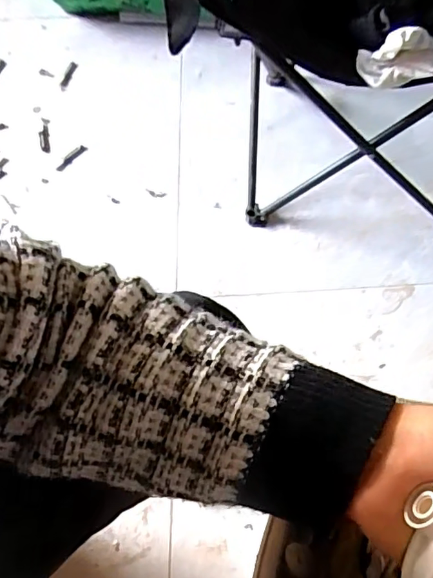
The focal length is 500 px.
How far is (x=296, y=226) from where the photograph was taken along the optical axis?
100.4 centimetres

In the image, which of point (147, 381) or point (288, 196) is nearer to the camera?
point (147, 381)

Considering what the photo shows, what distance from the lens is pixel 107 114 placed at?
1.177 metres

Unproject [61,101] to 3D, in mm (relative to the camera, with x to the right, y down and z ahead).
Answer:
(-309, -374, 1218)

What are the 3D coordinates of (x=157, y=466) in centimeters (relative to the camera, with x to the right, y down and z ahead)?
(-3.1, 9.7, 26.6)

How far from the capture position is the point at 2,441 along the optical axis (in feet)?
0.934

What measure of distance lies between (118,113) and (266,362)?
1.025 meters

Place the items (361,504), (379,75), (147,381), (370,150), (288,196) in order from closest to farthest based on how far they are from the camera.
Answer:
(361,504)
(147,381)
(379,75)
(370,150)
(288,196)

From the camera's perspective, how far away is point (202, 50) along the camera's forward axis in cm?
124.4

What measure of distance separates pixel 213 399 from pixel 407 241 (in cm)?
81.3

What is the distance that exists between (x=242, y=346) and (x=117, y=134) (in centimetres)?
95.3

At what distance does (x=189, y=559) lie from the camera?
2.297 ft

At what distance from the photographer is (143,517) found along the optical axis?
2.406 ft

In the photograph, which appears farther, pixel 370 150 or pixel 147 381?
pixel 370 150

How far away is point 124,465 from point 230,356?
0.088 metres

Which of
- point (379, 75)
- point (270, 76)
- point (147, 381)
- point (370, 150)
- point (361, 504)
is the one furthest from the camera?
point (270, 76)

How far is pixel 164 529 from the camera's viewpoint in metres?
0.726

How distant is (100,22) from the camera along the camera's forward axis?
1.300m

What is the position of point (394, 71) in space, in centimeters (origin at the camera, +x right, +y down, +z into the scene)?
(23.7, -27.6, 68.5)

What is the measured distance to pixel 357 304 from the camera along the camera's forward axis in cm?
90.3

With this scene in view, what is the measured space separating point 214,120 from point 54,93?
0.338m

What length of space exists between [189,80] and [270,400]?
1.115 meters
